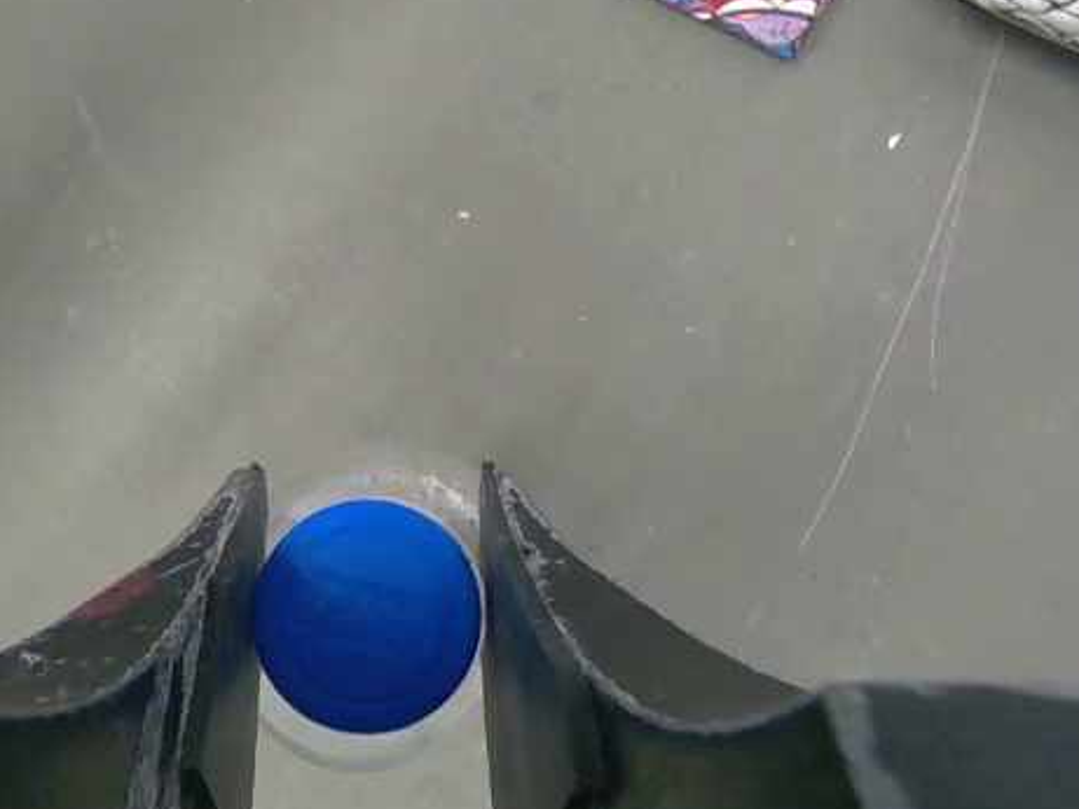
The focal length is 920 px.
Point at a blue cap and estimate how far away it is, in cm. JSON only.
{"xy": [366, 592], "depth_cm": 11.8}
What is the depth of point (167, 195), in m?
0.400
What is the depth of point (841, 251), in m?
0.331
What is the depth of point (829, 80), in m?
0.342
